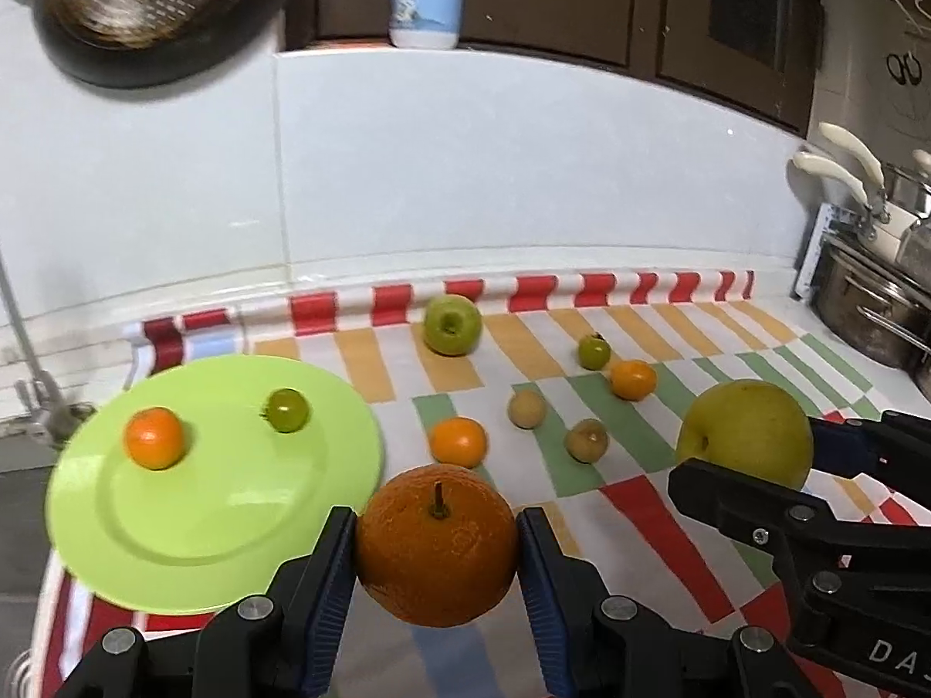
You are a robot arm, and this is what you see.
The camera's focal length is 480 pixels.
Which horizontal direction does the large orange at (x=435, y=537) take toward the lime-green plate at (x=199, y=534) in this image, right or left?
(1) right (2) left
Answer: 2
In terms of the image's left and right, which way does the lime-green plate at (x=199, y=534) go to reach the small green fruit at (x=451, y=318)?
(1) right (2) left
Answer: 1
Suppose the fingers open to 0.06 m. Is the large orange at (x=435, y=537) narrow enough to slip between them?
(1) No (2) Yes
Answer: 2
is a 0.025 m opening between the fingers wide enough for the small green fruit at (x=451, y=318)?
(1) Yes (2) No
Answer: 2
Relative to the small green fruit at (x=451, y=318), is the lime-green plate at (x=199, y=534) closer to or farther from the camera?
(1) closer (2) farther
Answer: 1
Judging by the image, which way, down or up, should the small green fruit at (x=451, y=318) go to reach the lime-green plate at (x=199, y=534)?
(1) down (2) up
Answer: 1
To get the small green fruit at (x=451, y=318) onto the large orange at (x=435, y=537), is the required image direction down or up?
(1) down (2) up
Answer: 1
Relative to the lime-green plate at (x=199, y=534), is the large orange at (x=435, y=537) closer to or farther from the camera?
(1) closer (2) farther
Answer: 1
